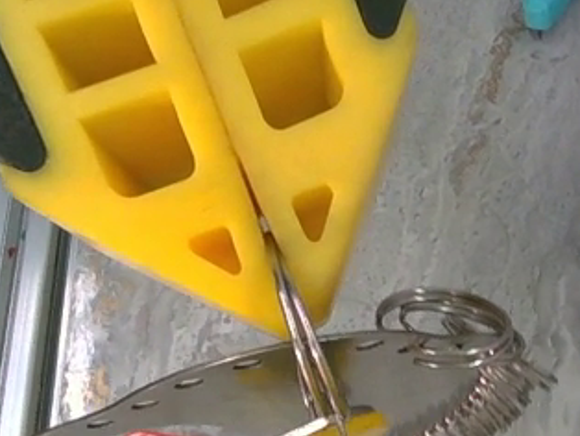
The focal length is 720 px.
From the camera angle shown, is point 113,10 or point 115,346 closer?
point 113,10

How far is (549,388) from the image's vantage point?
0.277m

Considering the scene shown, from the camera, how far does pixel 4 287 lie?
12.09 inches

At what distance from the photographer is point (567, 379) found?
0.920 ft

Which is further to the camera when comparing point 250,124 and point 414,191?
point 414,191

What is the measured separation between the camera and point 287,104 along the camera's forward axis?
0.308ft

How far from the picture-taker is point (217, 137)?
85 mm

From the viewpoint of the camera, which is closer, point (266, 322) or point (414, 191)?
point (266, 322)

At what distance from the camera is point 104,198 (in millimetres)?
84

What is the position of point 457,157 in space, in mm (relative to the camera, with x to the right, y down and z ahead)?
(77, -28, 327)

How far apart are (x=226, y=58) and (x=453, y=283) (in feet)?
0.768

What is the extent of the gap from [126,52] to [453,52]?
291mm

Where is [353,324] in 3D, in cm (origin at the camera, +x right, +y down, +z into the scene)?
(2.6, 4.3, 29.4)

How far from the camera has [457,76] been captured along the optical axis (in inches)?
13.68

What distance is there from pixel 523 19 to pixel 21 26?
32.9 centimetres

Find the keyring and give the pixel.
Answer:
(303, 335)

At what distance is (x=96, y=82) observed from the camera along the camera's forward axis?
91 mm
